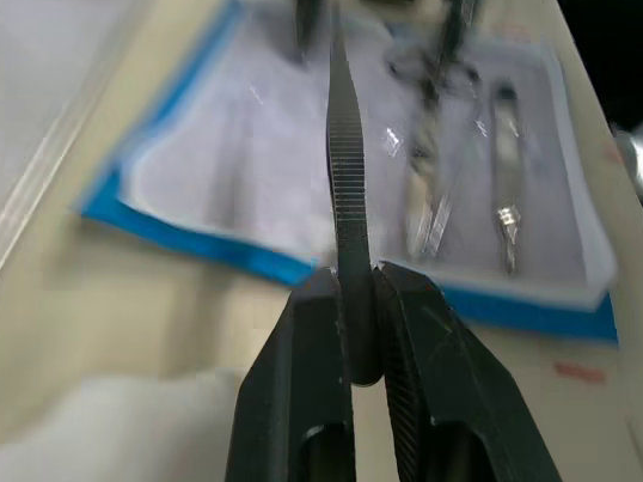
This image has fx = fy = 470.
I want to know how far pixel [447, 181] is from the camera. Report lengths in metres. Number only.
0.189
Estimate depth: pixel [449, 263]. Report lengths in metres. Number only.
0.168
Tell me how far into the scene pixel [546, 135] sits, measured from the camera. Report lengths in metres. Number only.
0.208
Which is nearer to the camera, would you say: pixel [607, 168] or pixel [595, 400]?
pixel [595, 400]
Camera-to-pixel [546, 87] range, in metres? Number only.
0.226
what depth is pixel [202, 282] at
Report lengths in metres. Number only.
0.161
how far is pixel [546, 87] from pixel [449, 263] in real life
Report lengths in metres. Number only.
0.119
